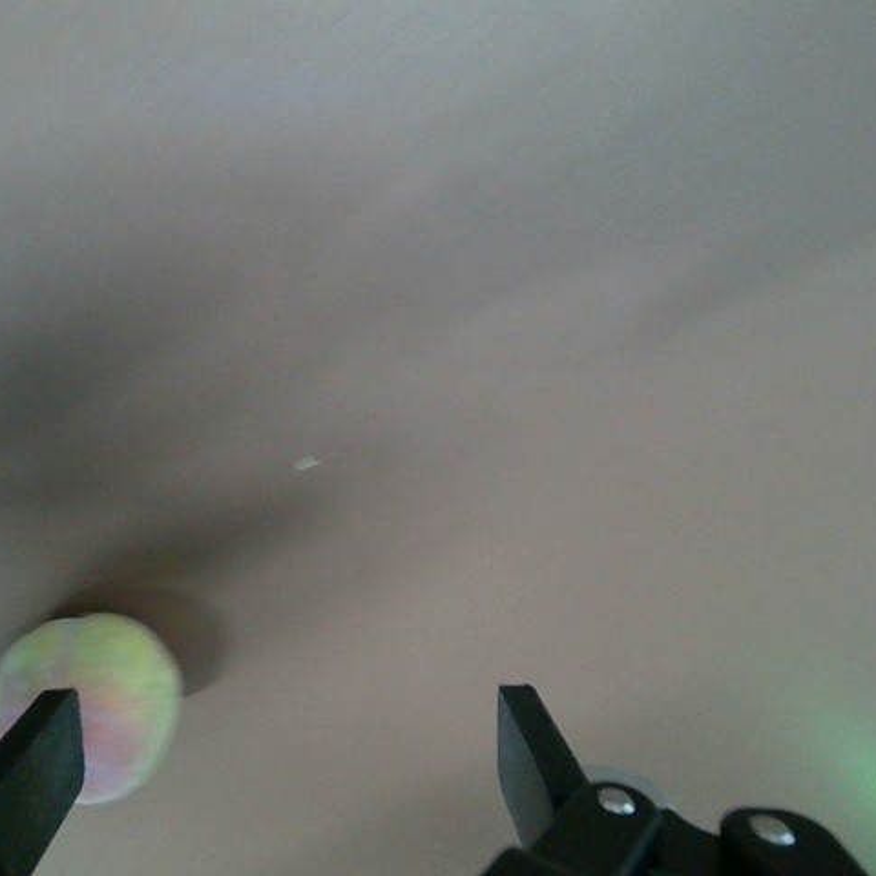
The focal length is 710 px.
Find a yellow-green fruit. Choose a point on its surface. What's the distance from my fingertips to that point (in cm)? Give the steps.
Where the fingertips would meet: at (289, 698), depth ≈ 16.4 cm
Yellow-green fruit: at (103, 656), depth ≈ 29.2 cm
Ahead = object depth - fingertip depth = 29.2 - 16.4 = 12.8 cm
Right of the fingertips ≈ -8.6 cm
Down from the fingertips ≈ 3.0 cm
Straight-line distance = sqrt(ahead^2 + right^2 + down^2) = sqrt(12.8^2 + (-8.6)^2 + 3.0^2) = 15.7 cm
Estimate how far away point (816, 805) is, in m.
0.438
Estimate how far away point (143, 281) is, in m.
0.254
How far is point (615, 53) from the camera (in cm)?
23.2
